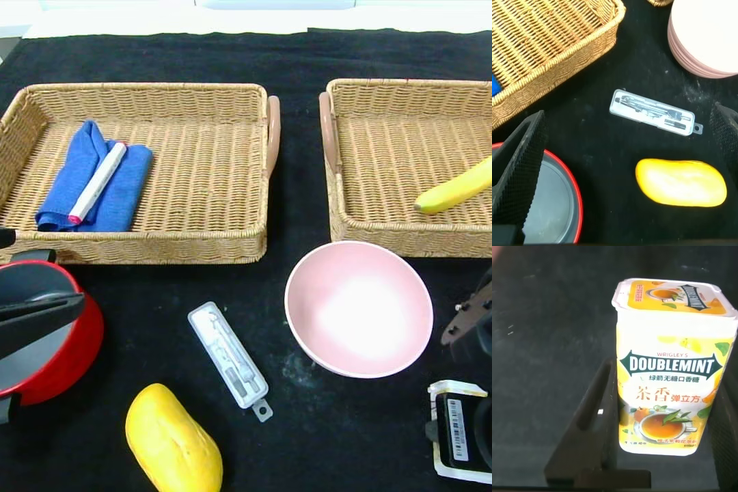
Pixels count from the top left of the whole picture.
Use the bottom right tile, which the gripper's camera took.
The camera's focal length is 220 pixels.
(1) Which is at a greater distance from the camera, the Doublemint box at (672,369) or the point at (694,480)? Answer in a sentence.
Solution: The point at (694,480) is the more distant one.
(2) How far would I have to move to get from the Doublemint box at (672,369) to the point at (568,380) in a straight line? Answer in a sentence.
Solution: I'd say 0.088 meters.
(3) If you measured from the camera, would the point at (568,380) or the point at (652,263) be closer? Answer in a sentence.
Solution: It looks like the point at (652,263) is nearer.
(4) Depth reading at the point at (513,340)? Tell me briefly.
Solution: Depth: 0.147 meters.
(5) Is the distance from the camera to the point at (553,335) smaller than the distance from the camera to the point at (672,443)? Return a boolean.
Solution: False
